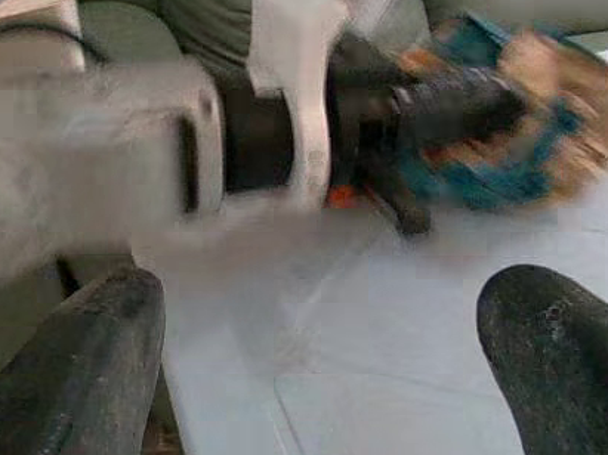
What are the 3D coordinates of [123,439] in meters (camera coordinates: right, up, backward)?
(-0.023, -0.027, -0.075)

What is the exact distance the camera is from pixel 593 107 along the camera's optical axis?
1.016 ft

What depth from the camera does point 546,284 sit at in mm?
89

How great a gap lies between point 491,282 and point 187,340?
0.500ft

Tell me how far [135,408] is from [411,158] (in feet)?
0.68

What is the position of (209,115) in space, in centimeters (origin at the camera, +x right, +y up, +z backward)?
(-3.4, 4.0, -21.7)

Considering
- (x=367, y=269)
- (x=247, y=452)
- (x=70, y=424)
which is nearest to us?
(x=70, y=424)

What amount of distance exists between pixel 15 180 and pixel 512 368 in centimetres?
15.7

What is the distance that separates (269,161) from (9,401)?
0.18 meters

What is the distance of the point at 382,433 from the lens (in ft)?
0.62

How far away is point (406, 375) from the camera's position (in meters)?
0.21

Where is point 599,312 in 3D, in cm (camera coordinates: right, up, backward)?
(3.8, -1.1, -7.8)

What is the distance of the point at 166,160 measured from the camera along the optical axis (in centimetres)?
21.2

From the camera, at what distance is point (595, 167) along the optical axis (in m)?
0.30

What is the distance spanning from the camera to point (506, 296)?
9.3cm

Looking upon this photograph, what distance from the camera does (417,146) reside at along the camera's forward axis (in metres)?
0.27

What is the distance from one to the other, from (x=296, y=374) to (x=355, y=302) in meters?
0.04

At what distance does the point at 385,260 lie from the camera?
9.95 inches

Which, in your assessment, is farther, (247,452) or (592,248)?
(592,248)

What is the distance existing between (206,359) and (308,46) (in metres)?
0.12

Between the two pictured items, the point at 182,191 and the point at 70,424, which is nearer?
the point at 70,424

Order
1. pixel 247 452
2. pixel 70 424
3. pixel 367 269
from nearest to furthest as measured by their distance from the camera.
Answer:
pixel 70 424 < pixel 247 452 < pixel 367 269

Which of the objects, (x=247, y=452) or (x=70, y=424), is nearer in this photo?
(x=70, y=424)
